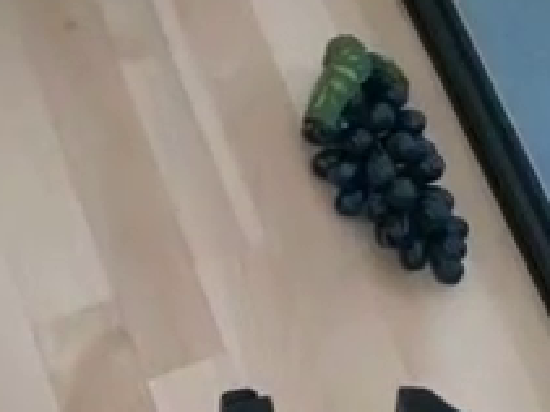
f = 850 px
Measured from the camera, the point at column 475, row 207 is 528 mm away.
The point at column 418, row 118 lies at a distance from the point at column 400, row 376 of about 148 mm.
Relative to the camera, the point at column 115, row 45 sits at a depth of 514 mm.
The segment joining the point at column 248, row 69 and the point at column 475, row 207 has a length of 161 mm.
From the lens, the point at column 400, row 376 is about 473 mm away.
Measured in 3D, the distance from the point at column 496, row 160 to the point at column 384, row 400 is 167 mm.
